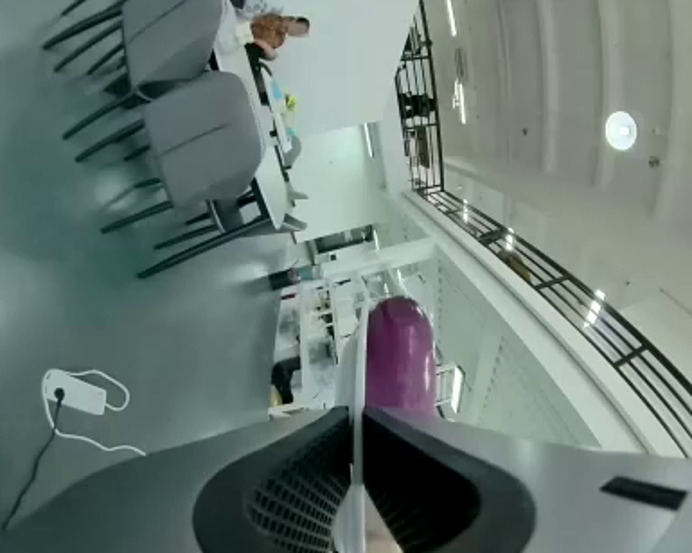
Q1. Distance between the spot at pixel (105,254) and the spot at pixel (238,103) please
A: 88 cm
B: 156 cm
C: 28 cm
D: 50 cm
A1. A

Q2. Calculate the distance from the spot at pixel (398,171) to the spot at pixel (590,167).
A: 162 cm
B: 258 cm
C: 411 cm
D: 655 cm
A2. C

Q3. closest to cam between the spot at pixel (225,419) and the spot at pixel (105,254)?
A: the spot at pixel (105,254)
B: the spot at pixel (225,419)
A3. A

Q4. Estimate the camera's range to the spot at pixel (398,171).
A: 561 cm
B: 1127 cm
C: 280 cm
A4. A

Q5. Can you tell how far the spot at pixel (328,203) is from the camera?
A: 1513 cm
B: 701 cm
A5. B

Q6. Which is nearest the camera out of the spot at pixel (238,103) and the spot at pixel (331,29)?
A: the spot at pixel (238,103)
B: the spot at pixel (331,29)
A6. A

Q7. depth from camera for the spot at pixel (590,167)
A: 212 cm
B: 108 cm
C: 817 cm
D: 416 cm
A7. D

